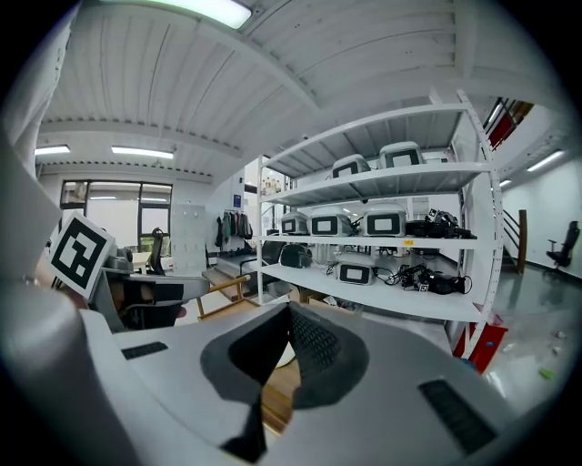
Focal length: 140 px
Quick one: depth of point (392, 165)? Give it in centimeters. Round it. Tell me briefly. In this image, the depth of point (392, 165) is roughly 74 cm.
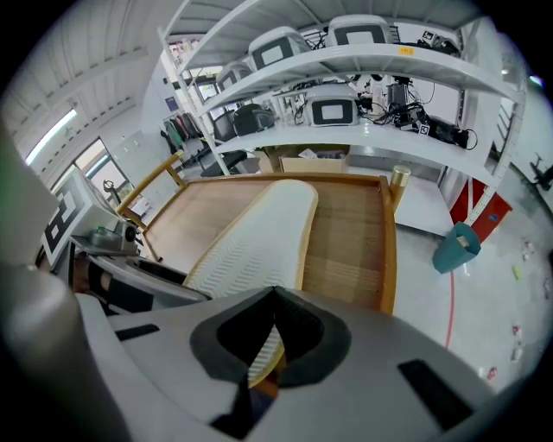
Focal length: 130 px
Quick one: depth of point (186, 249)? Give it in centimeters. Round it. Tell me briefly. In this image, the depth of point (186, 249) is roughly 22 cm.
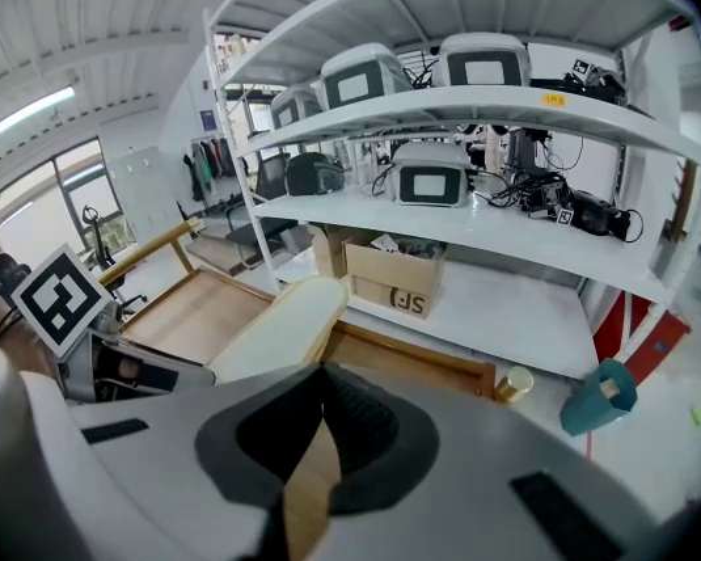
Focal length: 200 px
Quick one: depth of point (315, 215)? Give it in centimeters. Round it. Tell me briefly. In this image, the depth of point (315, 215) is roughly 86 cm.
